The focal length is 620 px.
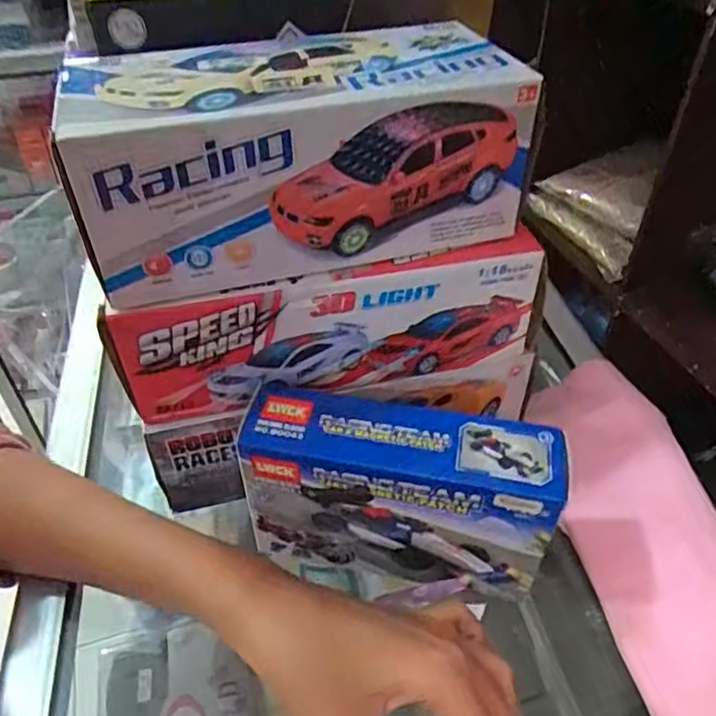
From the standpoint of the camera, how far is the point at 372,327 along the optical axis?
0.304 meters

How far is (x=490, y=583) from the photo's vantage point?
0.317 meters

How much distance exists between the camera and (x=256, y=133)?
0.233m

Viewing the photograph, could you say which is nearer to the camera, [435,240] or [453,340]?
[435,240]

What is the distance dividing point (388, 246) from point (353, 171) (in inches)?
1.68

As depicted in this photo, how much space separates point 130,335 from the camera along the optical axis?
271mm

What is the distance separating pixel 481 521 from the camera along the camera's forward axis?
0.280 metres

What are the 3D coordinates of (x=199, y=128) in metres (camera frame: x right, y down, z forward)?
(-0.056, -0.081, 0.218)

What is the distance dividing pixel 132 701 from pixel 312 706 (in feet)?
0.704

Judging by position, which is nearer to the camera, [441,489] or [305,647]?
[305,647]

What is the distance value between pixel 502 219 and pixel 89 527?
241mm

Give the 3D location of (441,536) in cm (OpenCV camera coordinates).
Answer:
(4.0, 8.5, 29.6)

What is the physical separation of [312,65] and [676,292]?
1.930 feet

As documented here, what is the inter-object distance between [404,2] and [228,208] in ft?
0.523

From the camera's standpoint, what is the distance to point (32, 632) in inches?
12.27

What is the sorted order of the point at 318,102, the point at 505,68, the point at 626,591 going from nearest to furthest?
the point at 318,102 → the point at 505,68 → the point at 626,591

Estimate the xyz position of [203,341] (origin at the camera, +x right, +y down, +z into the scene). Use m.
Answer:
(-0.070, -0.008, 0.282)

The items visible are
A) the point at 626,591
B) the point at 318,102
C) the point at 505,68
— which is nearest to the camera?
the point at 318,102

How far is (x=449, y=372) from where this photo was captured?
339mm

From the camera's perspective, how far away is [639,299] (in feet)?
2.413

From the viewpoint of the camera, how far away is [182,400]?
0.995ft

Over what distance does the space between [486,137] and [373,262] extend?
2.86 inches

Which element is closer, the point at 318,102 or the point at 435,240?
the point at 318,102
